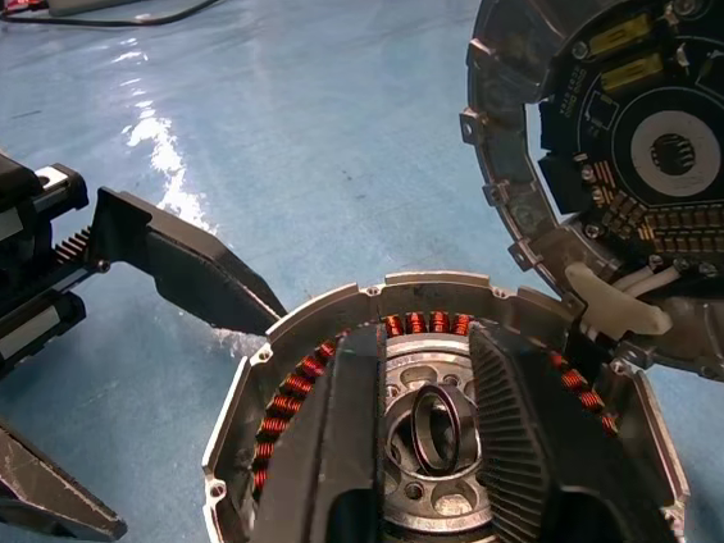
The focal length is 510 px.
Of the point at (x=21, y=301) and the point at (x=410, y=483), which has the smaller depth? point at (x=410, y=483)
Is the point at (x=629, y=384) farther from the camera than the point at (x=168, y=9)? No.
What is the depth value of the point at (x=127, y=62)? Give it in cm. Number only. 43.2
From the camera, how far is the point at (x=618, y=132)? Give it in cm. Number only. 9.7
